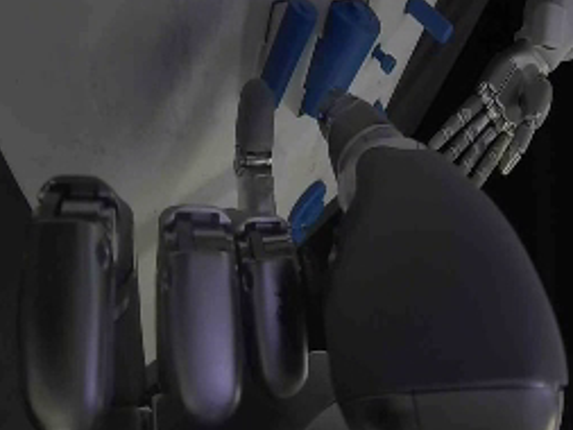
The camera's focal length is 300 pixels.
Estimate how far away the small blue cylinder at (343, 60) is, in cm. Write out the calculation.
True size ≈ 2.4 cm
Edge pixels: (316, 51), (359, 66)
Size in the image = √((359 - 316)² + (66 - 51)²) = 46 px
Distance = focal length × true size / size in the image = 300 × 2.4 / 46 = 15.7 cm
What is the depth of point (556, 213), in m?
0.728
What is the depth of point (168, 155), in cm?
14.7
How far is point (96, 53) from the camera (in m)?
0.088
